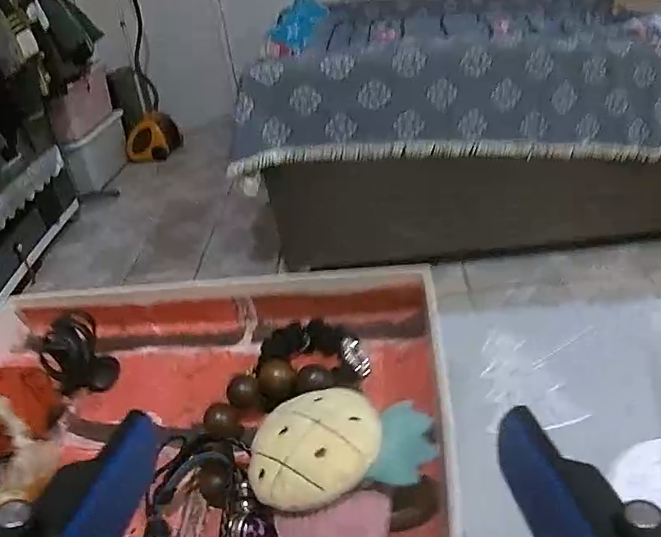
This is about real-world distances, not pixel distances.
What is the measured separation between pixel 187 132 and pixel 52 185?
1249mm

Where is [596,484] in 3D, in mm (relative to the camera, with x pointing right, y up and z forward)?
(48, -39, 76)

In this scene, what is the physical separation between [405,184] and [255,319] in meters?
1.16

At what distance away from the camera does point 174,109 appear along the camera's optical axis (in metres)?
3.30

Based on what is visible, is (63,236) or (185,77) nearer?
(63,236)

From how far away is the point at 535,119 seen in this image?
129.3 centimetres

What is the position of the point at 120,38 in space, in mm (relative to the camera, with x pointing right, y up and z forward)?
(-1432, 1585, 2994)

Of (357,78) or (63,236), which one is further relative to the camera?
(63,236)

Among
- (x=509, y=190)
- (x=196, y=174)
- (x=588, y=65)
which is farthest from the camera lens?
(x=196, y=174)

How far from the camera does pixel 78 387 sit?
303mm

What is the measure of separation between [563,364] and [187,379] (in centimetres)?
22.7

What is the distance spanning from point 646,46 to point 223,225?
1.73 meters

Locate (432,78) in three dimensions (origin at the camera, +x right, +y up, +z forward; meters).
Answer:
(0.267, 0.500, 1.243)

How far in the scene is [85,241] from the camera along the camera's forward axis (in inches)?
85.63

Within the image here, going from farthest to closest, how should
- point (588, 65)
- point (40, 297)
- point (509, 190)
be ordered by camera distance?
point (509, 190) → point (588, 65) → point (40, 297)

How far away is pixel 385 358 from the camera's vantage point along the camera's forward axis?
29.3 centimetres

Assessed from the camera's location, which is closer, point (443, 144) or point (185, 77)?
point (443, 144)

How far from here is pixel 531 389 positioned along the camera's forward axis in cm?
25.6

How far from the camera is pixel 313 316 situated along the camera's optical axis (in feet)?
1.09

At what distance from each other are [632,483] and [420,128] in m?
1.23

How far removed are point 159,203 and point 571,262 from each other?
1.87 metres

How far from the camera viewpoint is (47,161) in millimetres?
2157

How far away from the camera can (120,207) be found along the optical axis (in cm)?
243.6
